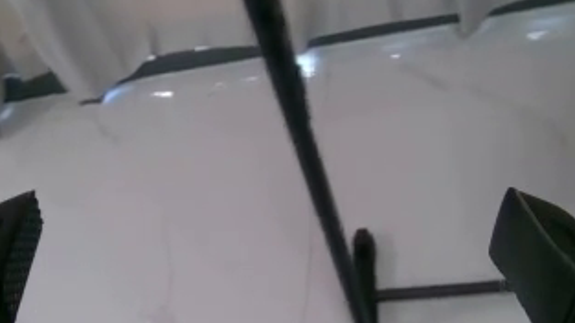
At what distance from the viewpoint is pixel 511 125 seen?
45.35 inches

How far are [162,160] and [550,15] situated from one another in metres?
0.866

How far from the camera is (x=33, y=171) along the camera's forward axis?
4.613ft

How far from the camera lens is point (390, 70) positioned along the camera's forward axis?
1.342 meters

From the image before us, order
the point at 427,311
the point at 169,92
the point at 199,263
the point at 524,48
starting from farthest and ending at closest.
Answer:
the point at 169,92
the point at 524,48
the point at 199,263
the point at 427,311

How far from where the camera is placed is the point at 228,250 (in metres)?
1.095

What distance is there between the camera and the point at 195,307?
1019mm

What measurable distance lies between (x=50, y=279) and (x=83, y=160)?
34.2cm

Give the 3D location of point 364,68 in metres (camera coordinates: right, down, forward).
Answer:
(0.164, -0.200, 1.370)

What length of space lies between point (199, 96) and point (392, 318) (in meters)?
0.753

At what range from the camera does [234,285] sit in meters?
1.035

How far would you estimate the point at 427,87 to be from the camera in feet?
4.194

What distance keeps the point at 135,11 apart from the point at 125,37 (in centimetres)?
7.8

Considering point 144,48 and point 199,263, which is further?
point 144,48

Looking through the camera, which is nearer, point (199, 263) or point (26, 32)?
point (199, 263)

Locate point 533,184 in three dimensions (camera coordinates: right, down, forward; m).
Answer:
(0.403, 0.041, 1.041)

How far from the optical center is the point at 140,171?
130.5 cm

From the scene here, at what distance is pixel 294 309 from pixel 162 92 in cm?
73.5

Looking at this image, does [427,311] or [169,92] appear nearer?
[427,311]

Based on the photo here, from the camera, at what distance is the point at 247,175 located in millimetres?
1225

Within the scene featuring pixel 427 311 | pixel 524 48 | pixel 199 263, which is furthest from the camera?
pixel 524 48

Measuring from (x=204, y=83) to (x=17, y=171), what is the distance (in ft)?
1.679

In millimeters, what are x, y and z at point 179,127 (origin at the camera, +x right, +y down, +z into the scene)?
(-251, -78, 1381)
